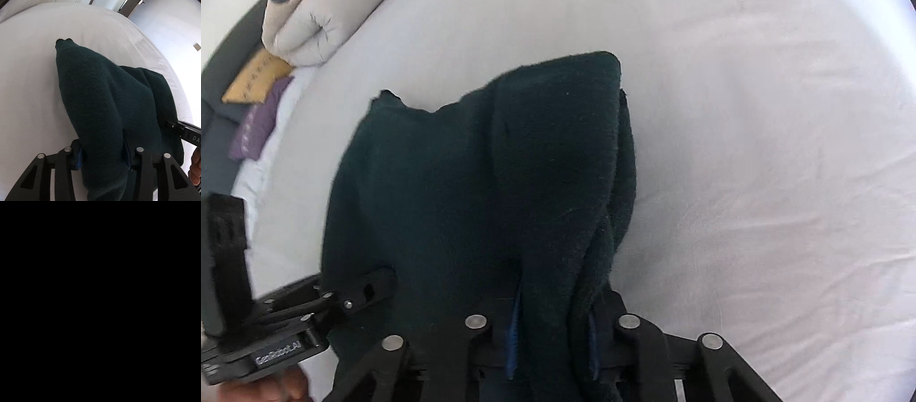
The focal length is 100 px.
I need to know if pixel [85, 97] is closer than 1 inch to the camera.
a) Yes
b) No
b)
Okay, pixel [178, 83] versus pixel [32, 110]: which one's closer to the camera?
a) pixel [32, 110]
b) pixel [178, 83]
a)
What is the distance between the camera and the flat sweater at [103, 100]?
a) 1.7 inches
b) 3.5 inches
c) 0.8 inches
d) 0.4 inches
b)
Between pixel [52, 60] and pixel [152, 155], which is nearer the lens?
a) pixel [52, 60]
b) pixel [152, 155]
b)
